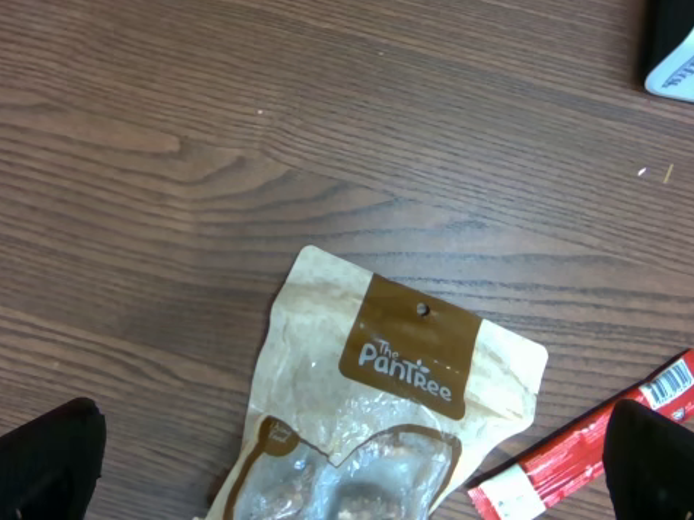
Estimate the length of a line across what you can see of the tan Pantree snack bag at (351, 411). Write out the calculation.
Physical span ~ 13.5 cm
Endpoints: (254, 381), (486, 453)
Span in pixels = sqrt((486 - 254)**2 + (453 - 381)**2) = 243 px
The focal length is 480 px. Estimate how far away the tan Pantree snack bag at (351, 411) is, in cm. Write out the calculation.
Distance from the camera = focal length * physical span / span in pixels = 480 * 13.5 / 243 = 26.7 cm
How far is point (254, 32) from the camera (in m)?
0.290
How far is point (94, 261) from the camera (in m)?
0.276
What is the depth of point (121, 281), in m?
0.276
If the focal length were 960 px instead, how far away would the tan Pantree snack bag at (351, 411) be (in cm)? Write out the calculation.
Distance from the camera = focal length * physical span / span in pixels = 960 * 13.5 / 243 = 53.3 cm
